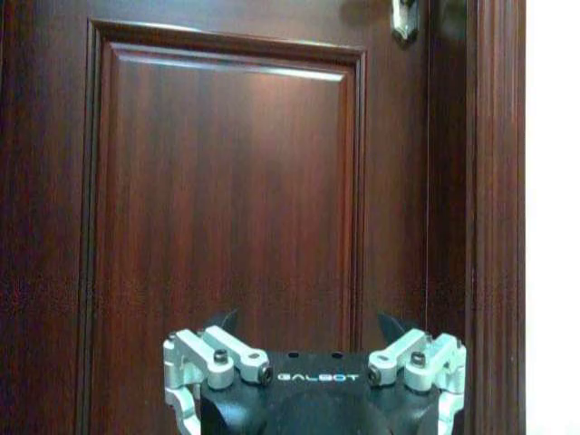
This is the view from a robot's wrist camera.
Tell me how far into the scene point column 77, row 218 sits, measured from the camera. [m] A rough figure will do. Digits only.
Answer: 0.45
How much distance separates the camera from the door at column 227, row 182 in m? A rough figure will do. Digits only.
Answer: 0.49
Need depth of point column 171, row 314 from the camera. [m] A rough figure will do. Digits only.
Answer: 0.47
